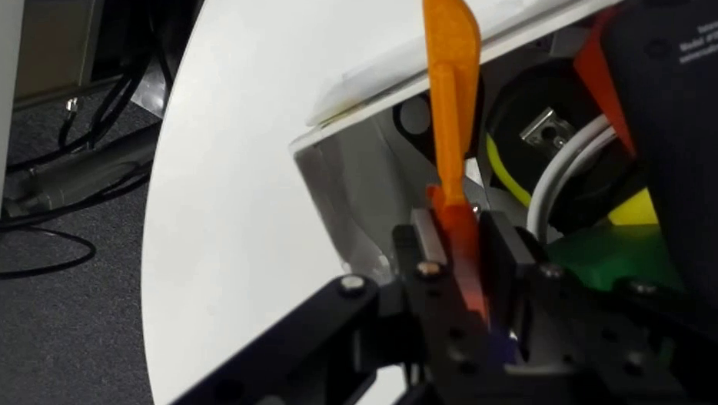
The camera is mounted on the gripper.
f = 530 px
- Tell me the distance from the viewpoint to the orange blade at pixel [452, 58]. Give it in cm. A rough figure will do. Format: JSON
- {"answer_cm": 15}
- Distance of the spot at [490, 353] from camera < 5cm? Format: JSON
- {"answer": false}
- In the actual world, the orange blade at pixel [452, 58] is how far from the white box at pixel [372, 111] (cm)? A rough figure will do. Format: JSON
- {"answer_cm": 5}
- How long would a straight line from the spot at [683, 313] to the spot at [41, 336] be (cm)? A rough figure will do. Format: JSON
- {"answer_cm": 208}
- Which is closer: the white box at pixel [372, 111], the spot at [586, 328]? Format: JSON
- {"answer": "spot at [586, 328]"}
